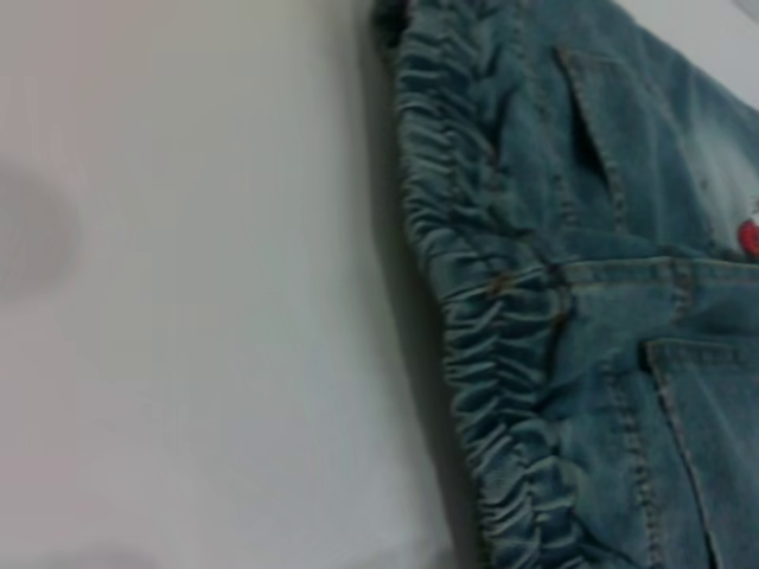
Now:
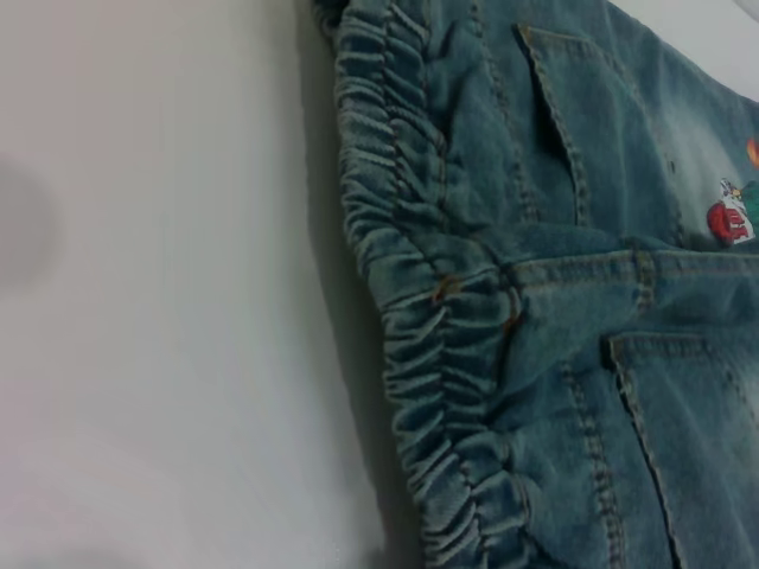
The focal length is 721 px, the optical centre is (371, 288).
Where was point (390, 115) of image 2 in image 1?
[445, 127]
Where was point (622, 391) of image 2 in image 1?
[659, 393]
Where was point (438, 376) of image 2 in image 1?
[493, 364]
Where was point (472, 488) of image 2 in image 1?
[525, 468]
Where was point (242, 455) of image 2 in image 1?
[318, 429]
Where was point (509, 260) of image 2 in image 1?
[557, 261]
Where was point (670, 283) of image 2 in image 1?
[707, 290]
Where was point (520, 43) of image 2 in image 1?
[558, 63]
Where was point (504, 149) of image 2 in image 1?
[547, 162]
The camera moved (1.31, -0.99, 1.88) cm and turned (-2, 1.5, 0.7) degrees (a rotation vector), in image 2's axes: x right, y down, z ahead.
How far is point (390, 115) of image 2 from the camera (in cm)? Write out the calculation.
Match in image 1: (445, 127)
Lens distortion: small
Corrected for the turn = (445, 127) rotated by (2, -1.5, -0.7) degrees = (424, 100)
Disparity in x = 424 − 390 = 34 px
Pixels from centre = 424 − 371 = 53 px
Depth = (focal length × move right − pixels from centre × move ahead) ÷ disparity = (721 × 1.31 − 53 × 1.88) ÷ 34 = (944.51 − 99.64) ÷ 34 = 844.87 ÷ 34 = 24.8 cm
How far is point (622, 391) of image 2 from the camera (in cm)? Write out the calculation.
Match in image 1: (659, 393)
Lens distortion: small
Corrected for the turn = (659, 393) rotated by (2, -1.5, -0.7) degrees = (637, 363)
Disparity in y = 363 − 391 = -28 px
Pixels from centre = 363 − 288 = 75 px
Depth = (focal length × move down − pixels from centre × move ahead) ÷ disparity = (721 × (-0.99) − 75 × 1.88) ÷ (-28) = (-713.79 − 141) ÷ (-28) = -854.79 ÷ (-28) = 30.5 cm
